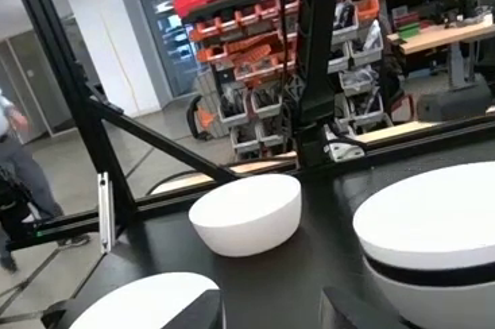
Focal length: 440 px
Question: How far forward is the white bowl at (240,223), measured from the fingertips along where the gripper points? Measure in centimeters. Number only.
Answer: 41.3

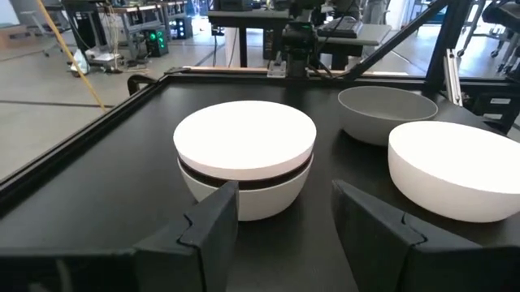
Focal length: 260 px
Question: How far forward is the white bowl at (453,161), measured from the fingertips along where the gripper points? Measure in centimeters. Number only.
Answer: 23.6

